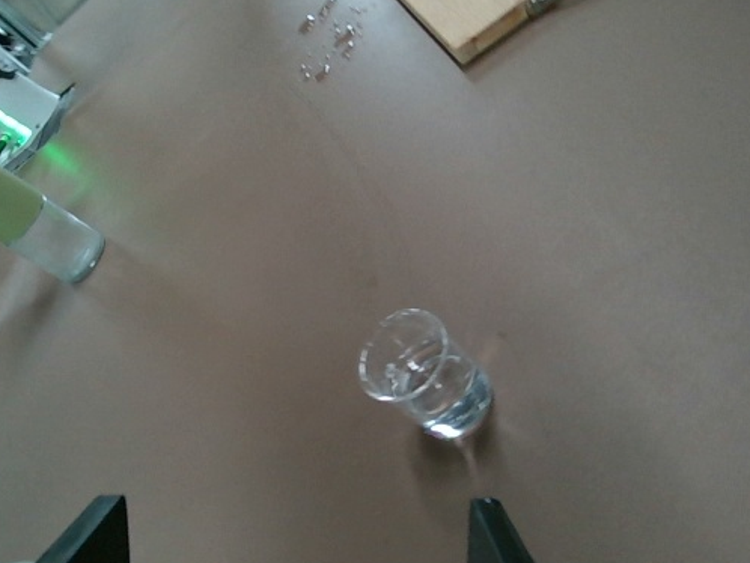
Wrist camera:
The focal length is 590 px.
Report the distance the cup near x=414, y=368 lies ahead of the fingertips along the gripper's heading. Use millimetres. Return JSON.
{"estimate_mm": 165}
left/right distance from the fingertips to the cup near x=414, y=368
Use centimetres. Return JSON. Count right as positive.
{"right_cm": 5.3}
